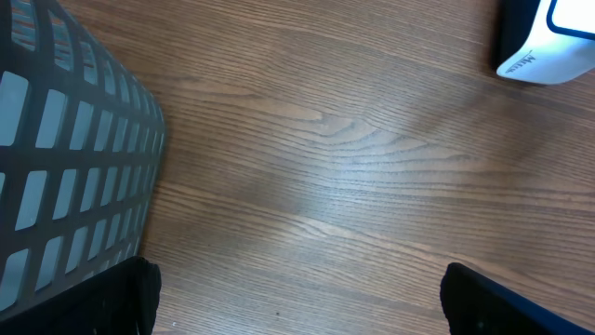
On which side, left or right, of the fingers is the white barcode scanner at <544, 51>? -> right
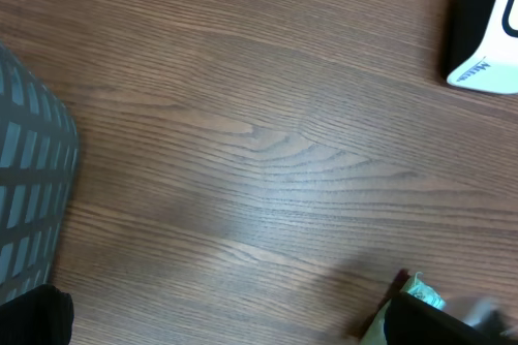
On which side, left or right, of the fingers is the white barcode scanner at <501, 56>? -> right
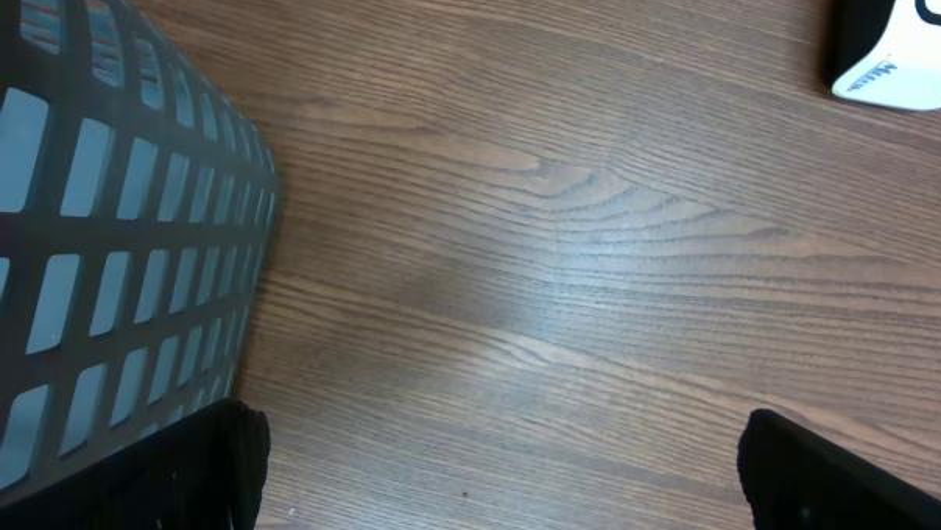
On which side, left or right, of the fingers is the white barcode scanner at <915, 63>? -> right
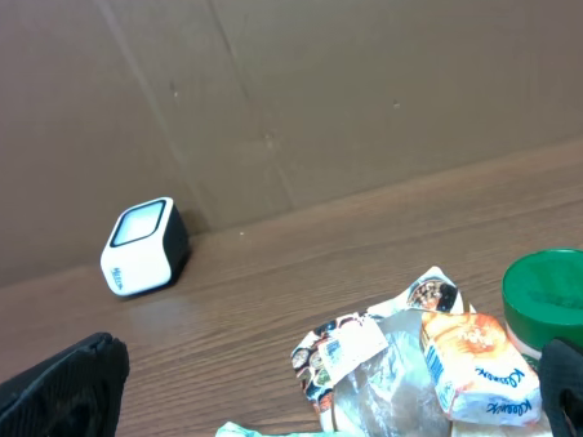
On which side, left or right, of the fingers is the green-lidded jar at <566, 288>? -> right
